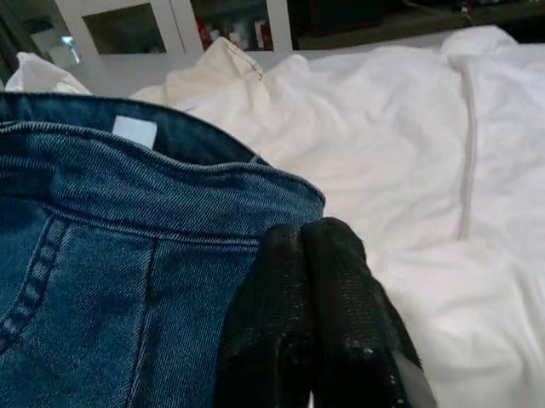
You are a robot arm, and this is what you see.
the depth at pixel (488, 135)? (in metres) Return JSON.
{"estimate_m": 0.28}
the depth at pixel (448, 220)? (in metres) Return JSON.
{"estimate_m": 0.21}
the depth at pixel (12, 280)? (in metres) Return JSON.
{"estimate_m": 0.11}
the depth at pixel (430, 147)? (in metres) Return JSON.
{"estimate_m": 0.28}
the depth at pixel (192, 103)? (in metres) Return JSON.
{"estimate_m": 0.41}
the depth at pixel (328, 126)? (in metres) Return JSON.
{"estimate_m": 0.34}
